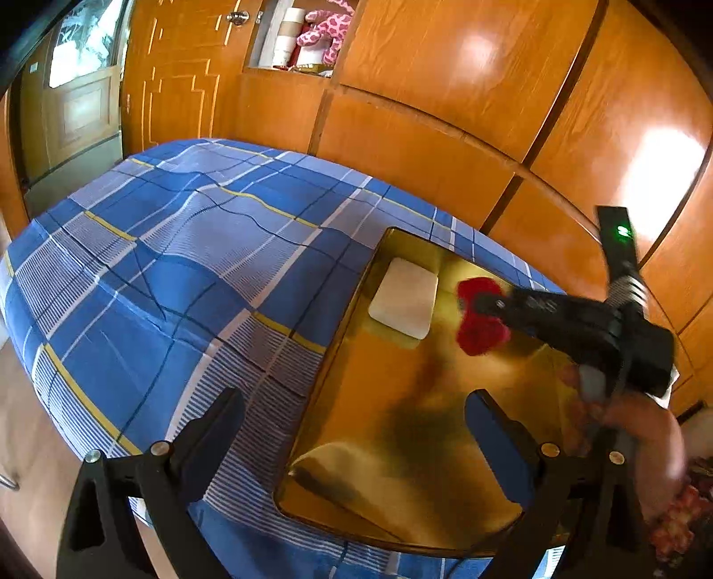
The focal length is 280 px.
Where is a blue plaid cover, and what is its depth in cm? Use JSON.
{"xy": [206, 266], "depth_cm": 22.2}
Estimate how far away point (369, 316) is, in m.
0.253
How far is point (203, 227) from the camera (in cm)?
25.9
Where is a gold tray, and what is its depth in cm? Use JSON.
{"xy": [384, 465], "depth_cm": 17.2}
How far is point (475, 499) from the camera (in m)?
0.166
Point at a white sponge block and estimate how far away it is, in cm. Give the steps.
Location: (402, 304)
Edges: (380, 285), (432, 310)
Size in the image = √((432 - 380)² + (310 - 285)²) = 58 px
Physical size ≈ 5.7 cm
Distance from the camera = focal length × physical size / size in the image = 280 × 5.7 / 58 = 27.5 cm
